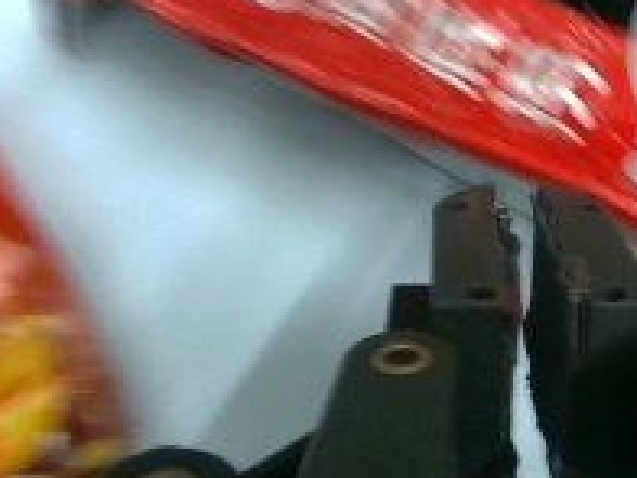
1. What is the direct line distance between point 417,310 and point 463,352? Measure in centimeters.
1.2 cm.
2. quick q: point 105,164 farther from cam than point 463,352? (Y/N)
Y.
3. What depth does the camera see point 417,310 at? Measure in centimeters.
8.8 cm.
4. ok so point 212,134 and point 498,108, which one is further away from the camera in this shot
Point 212,134.
